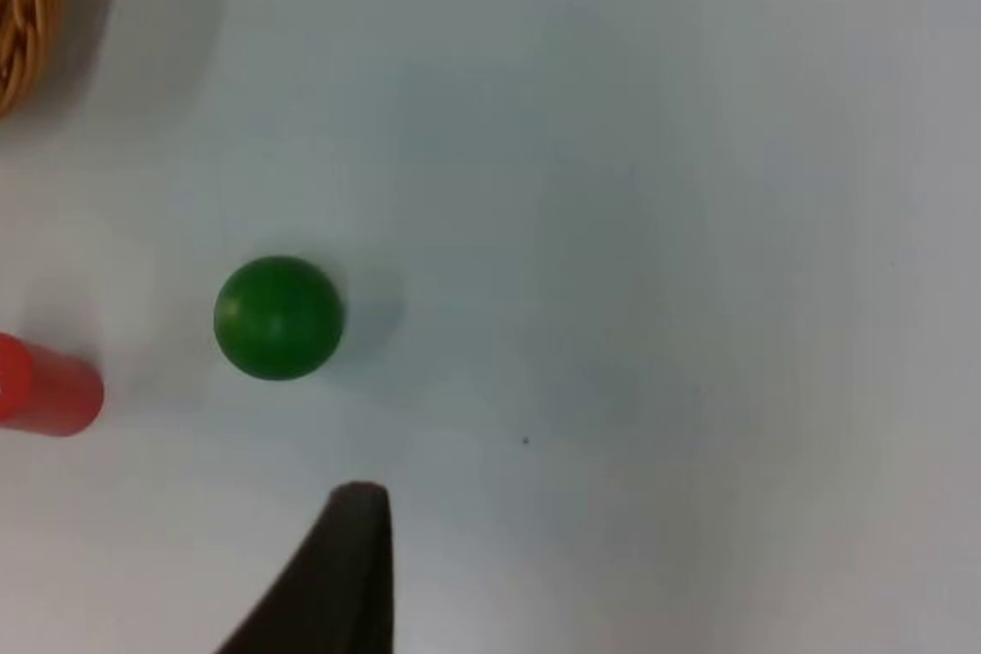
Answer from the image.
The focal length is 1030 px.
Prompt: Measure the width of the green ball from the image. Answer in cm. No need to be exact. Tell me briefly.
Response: That'd be about 4 cm.

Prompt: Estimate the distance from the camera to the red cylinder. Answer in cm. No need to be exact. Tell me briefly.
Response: 32 cm or so.

